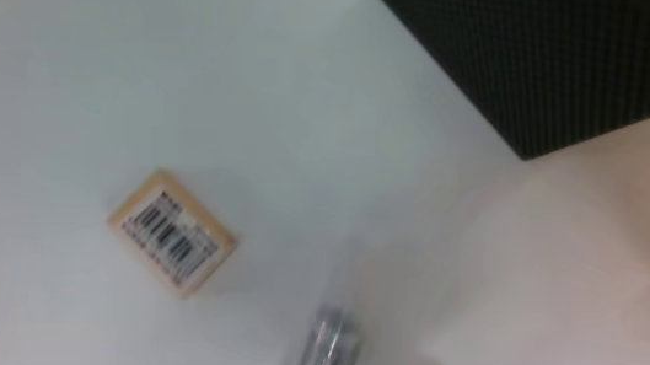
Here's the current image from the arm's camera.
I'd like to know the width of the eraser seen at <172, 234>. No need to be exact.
The eraser seen at <172, 234>: about 23 mm.
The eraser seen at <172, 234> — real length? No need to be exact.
close to 32 mm
